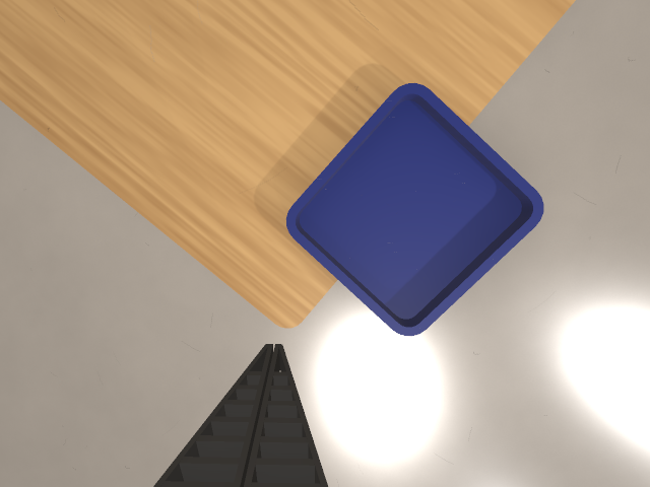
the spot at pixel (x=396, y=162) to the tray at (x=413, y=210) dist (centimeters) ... 3.1
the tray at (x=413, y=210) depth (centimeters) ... 22.0
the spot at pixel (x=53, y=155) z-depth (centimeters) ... 24.3
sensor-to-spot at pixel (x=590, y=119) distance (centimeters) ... 20.6
